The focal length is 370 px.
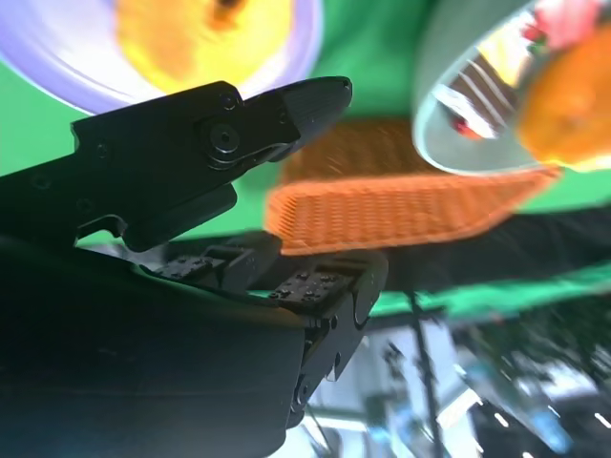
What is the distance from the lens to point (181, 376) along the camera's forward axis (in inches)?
2.23

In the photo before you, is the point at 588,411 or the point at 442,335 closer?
the point at 442,335

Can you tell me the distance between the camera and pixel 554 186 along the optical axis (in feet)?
2.03

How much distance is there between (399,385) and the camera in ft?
4.60

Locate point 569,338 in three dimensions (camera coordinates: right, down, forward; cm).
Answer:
(269.0, 114.5, 380.1)

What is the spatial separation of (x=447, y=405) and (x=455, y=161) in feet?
4.86

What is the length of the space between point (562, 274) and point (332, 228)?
833 millimetres

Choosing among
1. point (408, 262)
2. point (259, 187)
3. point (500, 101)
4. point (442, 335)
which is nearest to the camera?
point (500, 101)

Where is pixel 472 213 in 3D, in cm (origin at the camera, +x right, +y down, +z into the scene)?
(21.0, -1.9, 47.8)

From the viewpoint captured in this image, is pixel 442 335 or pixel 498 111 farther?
pixel 442 335

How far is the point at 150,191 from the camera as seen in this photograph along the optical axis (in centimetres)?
7.1

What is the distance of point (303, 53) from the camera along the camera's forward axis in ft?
0.85

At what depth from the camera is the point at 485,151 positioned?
29.5 cm

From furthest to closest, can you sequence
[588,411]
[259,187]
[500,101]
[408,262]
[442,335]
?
[588,411], [442,335], [408,262], [259,187], [500,101]

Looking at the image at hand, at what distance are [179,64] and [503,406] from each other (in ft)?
4.68

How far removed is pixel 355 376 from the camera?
64.65 inches

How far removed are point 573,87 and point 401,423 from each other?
5.264ft

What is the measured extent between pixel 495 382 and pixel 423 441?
1.286 ft

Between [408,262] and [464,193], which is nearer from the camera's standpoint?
[464,193]

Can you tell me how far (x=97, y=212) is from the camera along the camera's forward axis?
0.217ft

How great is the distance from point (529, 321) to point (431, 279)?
152.12 inches

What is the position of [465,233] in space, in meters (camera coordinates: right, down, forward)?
(0.205, 0.007, 0.488)

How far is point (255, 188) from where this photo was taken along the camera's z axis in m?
0.47
